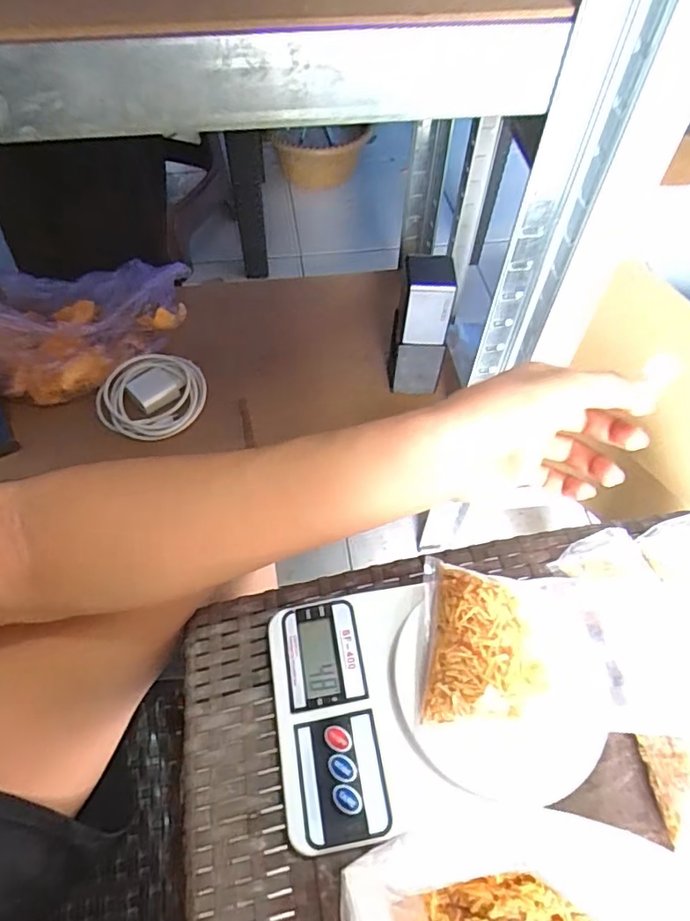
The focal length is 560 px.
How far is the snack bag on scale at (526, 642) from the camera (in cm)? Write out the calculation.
Opposite edges: (419, 677), (609, 677)
True size ≈ 10.5 cm
Size in the image = 609 - 419 = 190 px
Depth = focal length × true size / size in the image = 560 × 10.5 / 190 = 30.9 cm
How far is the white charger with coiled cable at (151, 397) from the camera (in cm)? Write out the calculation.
Opposite edges: (95, 400), (206, 400)
True size ≈ 12.6 cm
Size in the image = 206 - 95 = 111 px
Depth = focal length × true size / size in the image = 560 × 12.6 / 111 = 63.6 cm
